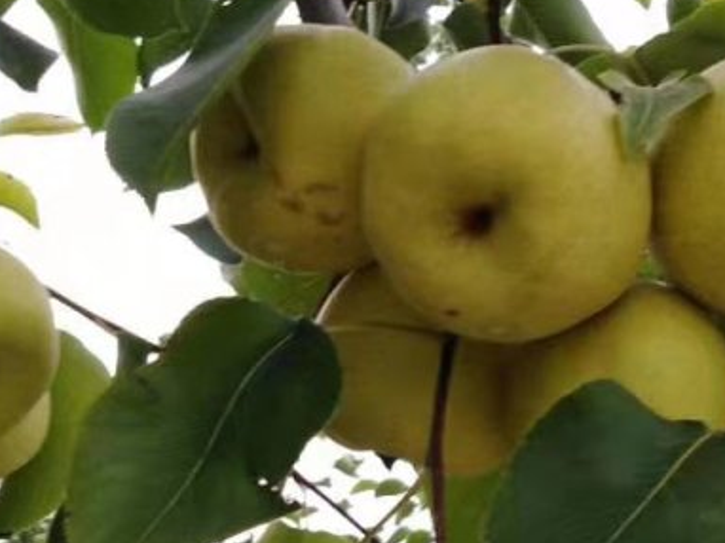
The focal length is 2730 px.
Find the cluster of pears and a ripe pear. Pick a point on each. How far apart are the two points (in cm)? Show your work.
Cluster of pears: pixel (581, 297), depth ≈ 71.7 cm
Ripe pear: pixel (503, 196), depth ≈ 69.7 cm
Difference in the image plane ≈ 3.2 cm
Depth difference = 71.7 - 69.7 = 2.0 cm
Distance = sqrt(difference in the image plane^2 + depth difference^2) = sqrt(3.2^2 + 2.0^2) = 3.8 cm
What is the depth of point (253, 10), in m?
0.751
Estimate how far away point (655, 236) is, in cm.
74.2
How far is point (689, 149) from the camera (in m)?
0.729
